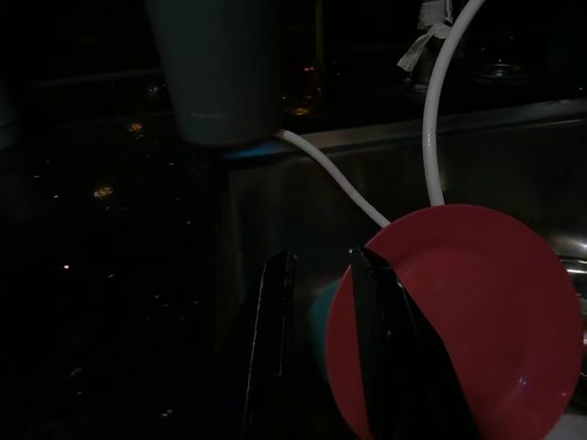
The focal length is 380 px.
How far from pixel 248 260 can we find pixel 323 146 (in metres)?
0.16

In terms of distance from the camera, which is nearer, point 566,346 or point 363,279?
point 363,279

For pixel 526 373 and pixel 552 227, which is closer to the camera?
pixel 526 373

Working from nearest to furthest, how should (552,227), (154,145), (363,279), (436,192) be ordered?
(363,279) → (436,192) → (154,145) → (552,227)

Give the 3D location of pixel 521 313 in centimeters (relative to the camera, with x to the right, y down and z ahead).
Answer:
(18.2, 8.0, 30.1)

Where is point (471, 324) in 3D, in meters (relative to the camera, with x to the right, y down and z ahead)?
(0.142, 0.087, 0.300)

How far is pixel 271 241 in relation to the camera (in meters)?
0.36

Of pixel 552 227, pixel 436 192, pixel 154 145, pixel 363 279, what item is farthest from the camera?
pixel 552 227

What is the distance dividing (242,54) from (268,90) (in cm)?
4.2

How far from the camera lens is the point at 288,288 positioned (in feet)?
0.28

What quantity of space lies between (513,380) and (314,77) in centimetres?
33.0

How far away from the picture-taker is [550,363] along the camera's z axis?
293 millimetres

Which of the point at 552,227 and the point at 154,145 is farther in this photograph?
the point at 552,227

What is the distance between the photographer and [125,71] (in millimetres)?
436

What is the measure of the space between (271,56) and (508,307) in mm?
291

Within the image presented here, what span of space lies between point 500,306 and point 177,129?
1.090 ft

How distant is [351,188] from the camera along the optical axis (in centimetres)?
39.4

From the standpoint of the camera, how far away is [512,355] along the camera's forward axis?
30.0 centimetres

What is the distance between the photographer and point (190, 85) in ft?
1.05

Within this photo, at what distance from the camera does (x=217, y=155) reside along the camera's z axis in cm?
36.3

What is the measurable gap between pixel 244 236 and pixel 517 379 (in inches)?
9.84

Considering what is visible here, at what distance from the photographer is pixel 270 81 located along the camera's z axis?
13.42 inches

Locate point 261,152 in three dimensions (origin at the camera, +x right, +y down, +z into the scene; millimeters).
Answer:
(-34, -65, 384)
